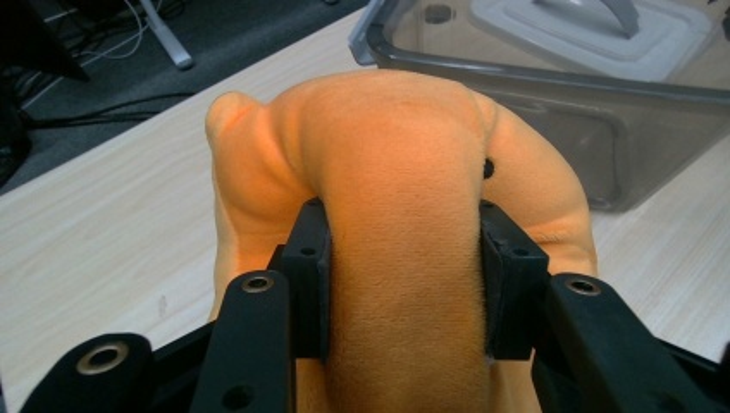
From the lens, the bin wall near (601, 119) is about 9 inches away.
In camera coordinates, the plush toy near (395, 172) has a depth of 3 inches.
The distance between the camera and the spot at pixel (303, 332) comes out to 3 inches.
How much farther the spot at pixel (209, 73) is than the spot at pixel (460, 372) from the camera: 57 inches.
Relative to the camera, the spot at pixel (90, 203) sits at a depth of 14 inches.
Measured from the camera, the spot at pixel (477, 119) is 4 inches away.
